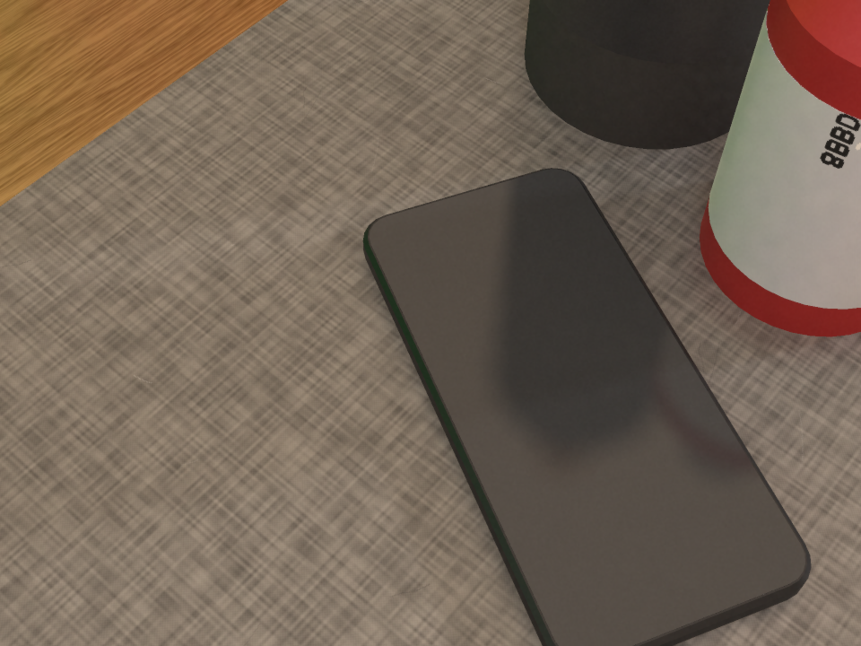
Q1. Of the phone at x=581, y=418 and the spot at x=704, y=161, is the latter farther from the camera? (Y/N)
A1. Y.

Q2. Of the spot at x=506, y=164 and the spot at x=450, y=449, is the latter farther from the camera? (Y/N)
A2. N.

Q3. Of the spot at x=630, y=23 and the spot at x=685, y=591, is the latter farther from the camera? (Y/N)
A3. N.

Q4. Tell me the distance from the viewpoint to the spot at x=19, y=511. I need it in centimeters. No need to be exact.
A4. 34cm.

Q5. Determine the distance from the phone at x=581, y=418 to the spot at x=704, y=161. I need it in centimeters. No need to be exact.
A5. 12cm.

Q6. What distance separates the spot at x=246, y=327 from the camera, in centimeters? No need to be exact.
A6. 37cm.

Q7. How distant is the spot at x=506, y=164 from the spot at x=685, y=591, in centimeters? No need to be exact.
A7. 16cm.

